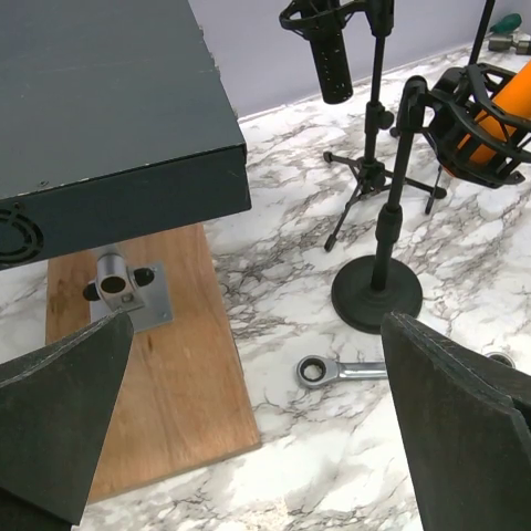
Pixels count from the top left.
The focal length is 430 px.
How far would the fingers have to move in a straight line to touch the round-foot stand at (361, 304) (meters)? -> 0.381 meters
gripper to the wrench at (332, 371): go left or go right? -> right
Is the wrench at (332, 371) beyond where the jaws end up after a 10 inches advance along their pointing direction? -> no
